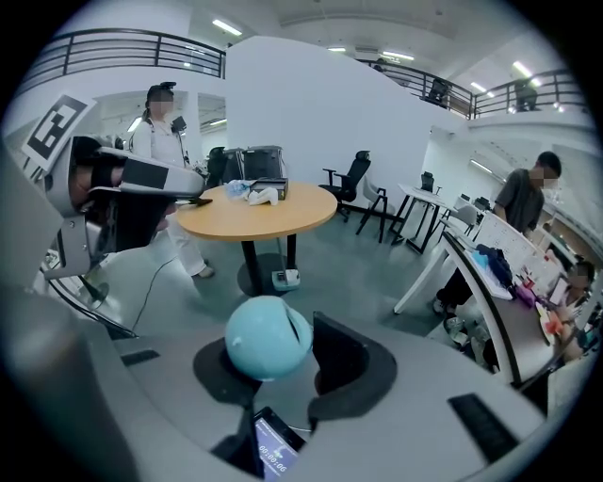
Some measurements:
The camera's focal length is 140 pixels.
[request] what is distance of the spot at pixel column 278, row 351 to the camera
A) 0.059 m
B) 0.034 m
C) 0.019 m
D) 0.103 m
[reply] A) 0.059 m
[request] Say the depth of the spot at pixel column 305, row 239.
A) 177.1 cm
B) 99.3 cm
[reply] A) 177.1 cm
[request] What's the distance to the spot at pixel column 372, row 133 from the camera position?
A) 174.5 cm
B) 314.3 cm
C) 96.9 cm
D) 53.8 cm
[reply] A) 174.5 cm
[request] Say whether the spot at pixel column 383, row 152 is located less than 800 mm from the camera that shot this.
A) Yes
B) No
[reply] B) No
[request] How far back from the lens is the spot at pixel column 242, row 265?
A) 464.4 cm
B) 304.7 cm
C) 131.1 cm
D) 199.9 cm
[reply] C) 131.1 cm
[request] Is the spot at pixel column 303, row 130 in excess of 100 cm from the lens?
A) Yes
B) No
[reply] A) Yes
